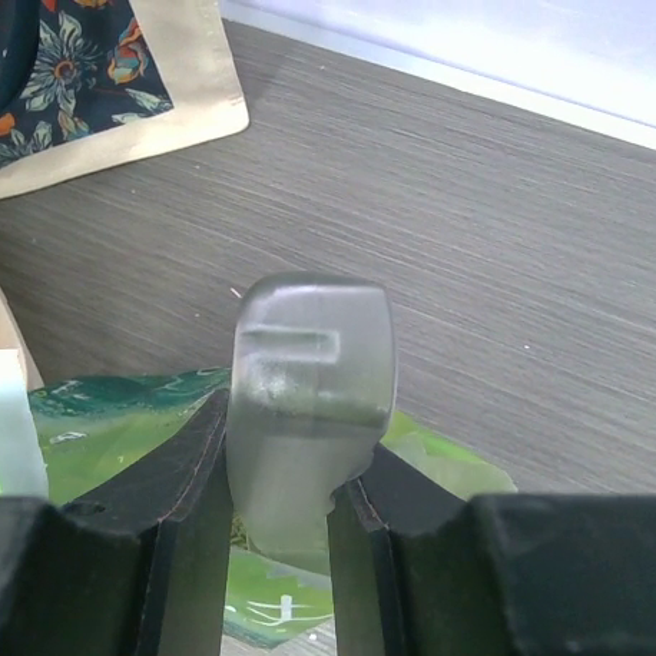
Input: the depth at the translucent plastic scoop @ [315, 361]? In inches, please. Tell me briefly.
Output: In this image, the depth of the translucent plastic scoop @ [315, 361] is roughly 3.1 in.
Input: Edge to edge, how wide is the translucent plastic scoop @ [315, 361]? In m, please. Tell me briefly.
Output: A gripper closing on the translucent plastic scoop @ [315, 361] needs an opening of about 0.025 m.
